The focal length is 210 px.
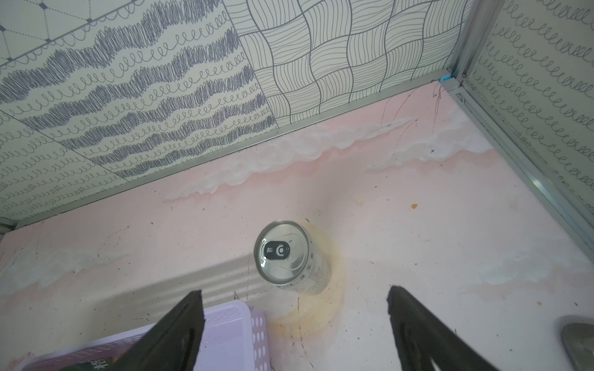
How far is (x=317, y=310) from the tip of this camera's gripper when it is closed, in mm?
226

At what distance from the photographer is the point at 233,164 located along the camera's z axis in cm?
45.3

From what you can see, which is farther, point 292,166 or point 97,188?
point 97,188

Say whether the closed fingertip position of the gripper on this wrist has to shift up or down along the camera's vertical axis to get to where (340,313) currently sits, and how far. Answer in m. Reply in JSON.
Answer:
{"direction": "down", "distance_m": 0.115}

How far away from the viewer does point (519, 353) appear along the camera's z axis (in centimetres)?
22.1

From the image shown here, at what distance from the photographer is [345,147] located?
39.7cm

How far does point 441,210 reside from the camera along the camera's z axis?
30.4cm

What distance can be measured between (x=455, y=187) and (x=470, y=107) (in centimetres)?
17.5

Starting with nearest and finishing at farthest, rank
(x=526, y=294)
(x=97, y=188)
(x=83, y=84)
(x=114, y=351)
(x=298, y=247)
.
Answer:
(x=298, y=247), (x=526, y=294), (x=114, y=351), (x=83, y=84), (x=97, y=188)

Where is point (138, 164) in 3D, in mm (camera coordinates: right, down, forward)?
(-373, -39, 498)

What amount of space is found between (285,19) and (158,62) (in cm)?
21.2

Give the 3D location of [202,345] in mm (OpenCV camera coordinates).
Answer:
(-133, 222, 302)

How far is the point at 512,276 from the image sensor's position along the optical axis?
9.83 inches

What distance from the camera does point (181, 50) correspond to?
325mm

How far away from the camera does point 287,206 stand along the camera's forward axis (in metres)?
0.372

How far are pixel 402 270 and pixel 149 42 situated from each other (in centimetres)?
47.6

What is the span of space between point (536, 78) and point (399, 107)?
188 millimetres

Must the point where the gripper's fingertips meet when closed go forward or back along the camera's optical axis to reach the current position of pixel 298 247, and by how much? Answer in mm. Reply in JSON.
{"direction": "forward", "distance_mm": 92}

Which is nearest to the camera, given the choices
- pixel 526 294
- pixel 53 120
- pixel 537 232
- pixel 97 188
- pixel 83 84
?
pixel 526 294

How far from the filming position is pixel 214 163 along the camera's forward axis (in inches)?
18.49

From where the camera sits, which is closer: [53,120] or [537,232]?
[537,232]

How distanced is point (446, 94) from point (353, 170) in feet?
0.742

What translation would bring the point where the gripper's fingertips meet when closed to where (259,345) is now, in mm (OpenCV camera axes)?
(-43, 134, 155)

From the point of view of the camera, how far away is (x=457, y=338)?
0.064m

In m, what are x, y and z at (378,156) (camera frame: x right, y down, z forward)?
(0.150, -0.041, 0.370)

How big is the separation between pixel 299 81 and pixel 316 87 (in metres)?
0.039

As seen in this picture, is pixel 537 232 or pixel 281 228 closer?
pixel 281 228
